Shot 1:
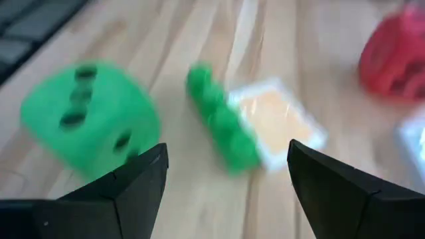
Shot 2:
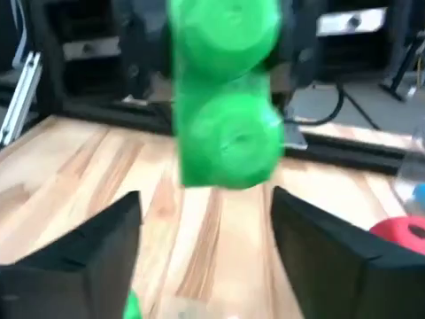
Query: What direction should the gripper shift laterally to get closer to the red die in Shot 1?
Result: right
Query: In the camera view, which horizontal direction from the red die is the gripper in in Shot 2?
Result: left
